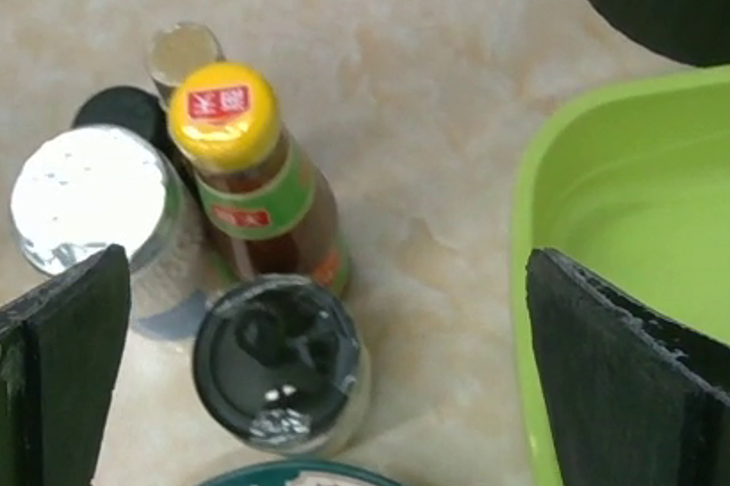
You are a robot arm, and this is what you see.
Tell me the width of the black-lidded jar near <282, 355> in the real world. 6.4cm
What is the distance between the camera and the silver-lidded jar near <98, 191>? 26.5cm
